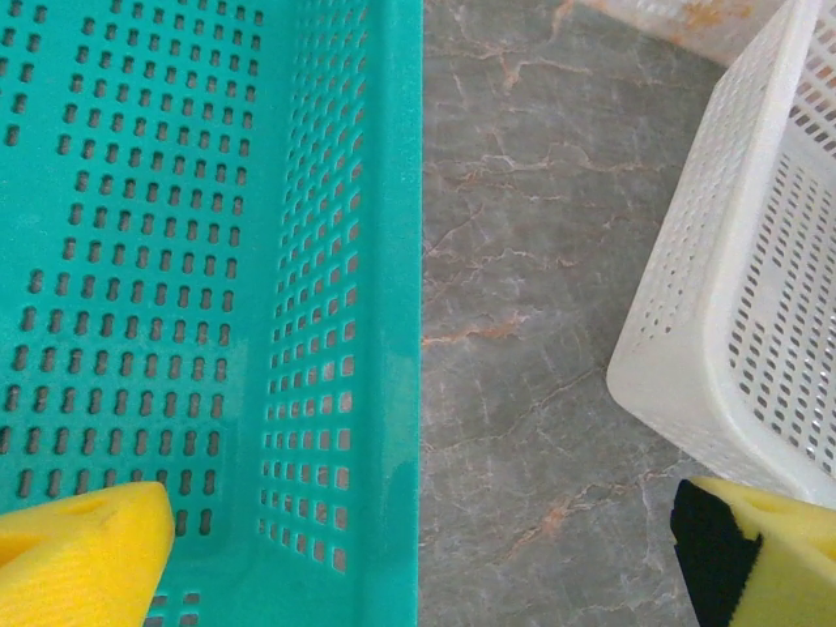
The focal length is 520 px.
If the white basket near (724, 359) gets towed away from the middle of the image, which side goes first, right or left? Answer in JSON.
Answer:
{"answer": "right"}
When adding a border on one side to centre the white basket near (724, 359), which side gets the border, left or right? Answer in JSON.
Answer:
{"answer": "right"}
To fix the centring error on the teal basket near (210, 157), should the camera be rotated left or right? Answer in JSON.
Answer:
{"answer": "left"}
